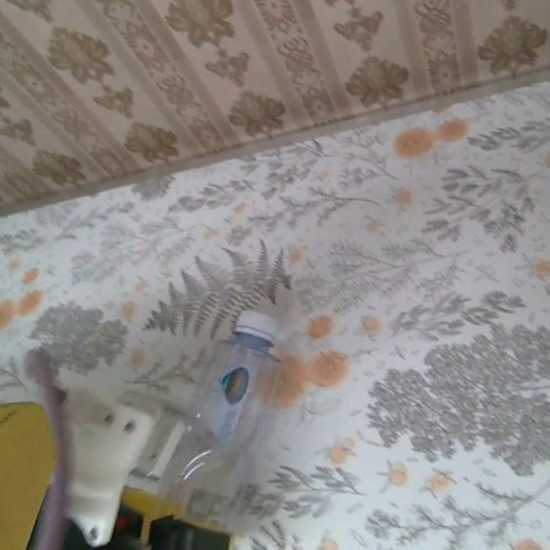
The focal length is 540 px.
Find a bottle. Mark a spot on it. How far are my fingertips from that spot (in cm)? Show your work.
Where the fingertips would meet: at (319, 423), depth ≈ 9.3 cm
Bottle: at (228, 425), depth ≈ 39.2 cm
Ahead = object depth - fingertip depth = 39.2 - 9.3 = 29.9 cm
Right of the fingertips ≈ -6.3 cm
Down from the fingertips ≈ 11.5 cm
Straight-line distance = √(ahead² + right² + down²) = √(29.9² + (-6.3)² + 11.5²) = 32.6 cm
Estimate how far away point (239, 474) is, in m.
0.42
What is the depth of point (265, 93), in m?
0.59
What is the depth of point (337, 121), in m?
0.62
